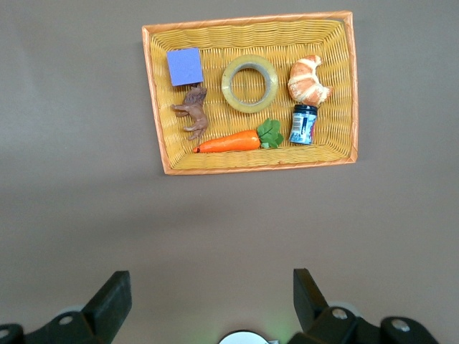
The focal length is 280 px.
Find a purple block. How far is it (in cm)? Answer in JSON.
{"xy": [184, 67], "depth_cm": 51.4}
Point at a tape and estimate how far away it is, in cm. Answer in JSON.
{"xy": [249, 83], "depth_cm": 58.4}
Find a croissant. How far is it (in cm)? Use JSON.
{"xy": [309, 80], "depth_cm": 54.0}
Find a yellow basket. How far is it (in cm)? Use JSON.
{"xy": [347, 87], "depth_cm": 54.3}
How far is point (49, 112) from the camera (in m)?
0.596
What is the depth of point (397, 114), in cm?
60.1
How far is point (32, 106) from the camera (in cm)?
59.3
